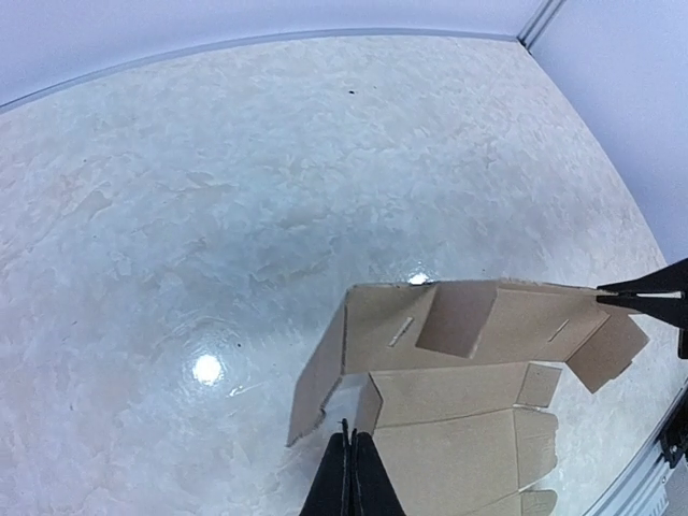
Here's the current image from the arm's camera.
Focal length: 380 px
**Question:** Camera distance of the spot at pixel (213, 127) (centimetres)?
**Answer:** 37.6 centimetres from the camera.

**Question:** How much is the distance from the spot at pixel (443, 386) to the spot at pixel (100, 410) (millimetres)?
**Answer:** It's about 286 millimetres.

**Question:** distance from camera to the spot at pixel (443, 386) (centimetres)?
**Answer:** Depth: 29.8 centimetres.

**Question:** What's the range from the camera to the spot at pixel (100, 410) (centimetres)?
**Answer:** I'd say 24.8 centimetres.

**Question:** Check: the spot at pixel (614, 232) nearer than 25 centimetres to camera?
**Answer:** nope

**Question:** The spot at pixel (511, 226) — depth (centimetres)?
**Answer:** 42.4 centimetres from the camera.

